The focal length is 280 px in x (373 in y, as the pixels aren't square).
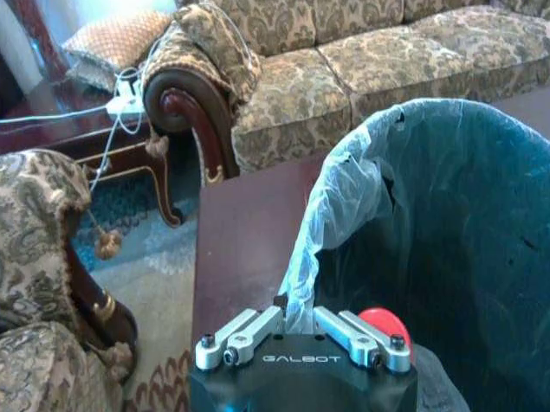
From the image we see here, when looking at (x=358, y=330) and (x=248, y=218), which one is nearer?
(x=358, y=330)

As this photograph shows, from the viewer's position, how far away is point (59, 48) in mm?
1623

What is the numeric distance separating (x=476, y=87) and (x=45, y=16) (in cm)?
232.9

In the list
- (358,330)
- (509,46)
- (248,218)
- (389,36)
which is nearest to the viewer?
(358,330)

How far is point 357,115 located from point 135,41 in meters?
1.10

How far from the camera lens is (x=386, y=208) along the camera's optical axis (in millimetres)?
243

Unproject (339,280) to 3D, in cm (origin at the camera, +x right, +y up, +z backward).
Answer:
(5.8, -5.0, -25.2)

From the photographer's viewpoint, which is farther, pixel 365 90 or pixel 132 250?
pixel 132 250

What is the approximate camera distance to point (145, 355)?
1.10 m

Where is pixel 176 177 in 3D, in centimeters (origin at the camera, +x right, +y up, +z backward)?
(-50.2, 11.1, -143.4)

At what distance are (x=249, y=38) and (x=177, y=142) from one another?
24.20 inches

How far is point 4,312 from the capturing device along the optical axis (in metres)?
0.71

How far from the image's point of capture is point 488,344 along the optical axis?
256mm

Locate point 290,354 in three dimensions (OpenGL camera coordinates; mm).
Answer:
(7, -51, -127)

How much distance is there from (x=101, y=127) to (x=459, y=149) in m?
1.34

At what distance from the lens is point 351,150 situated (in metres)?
0.19

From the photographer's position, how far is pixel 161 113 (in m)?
1.13

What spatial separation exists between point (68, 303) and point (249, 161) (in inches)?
29.08

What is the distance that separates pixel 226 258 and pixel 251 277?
8.1cm

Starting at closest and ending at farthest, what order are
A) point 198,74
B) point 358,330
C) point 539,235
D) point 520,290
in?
point 358,330, point 539,235, point 520,290, point 198,74

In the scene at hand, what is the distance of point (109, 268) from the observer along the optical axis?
1427mm

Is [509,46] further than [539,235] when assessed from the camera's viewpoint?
Yes

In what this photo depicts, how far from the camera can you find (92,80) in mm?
1458
